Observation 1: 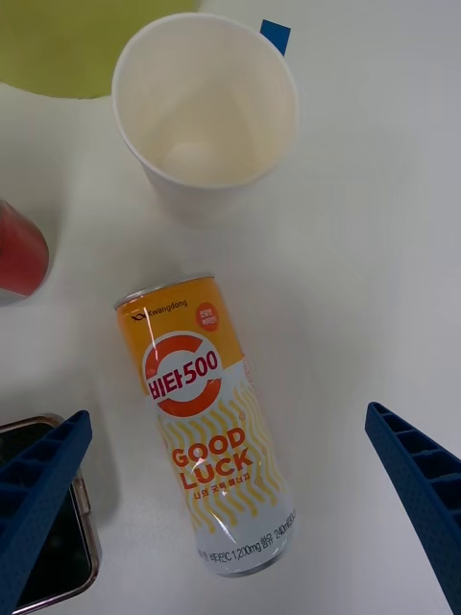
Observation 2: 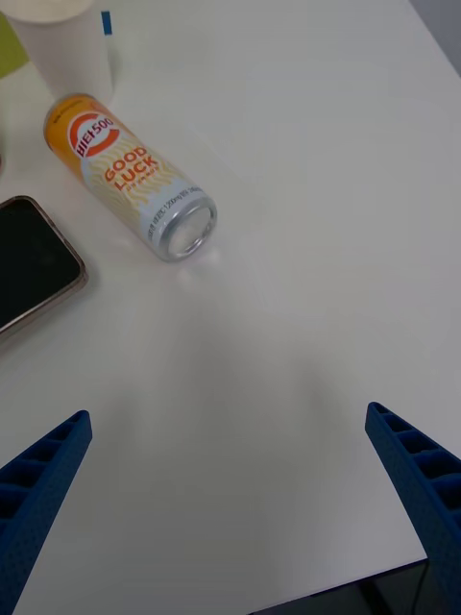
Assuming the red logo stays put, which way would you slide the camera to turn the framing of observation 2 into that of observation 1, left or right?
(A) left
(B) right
A
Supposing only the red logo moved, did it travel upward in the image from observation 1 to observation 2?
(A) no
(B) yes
B
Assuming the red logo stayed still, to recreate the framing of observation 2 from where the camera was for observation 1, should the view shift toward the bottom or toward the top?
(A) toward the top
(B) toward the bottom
B
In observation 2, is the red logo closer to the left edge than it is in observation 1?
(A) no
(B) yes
B
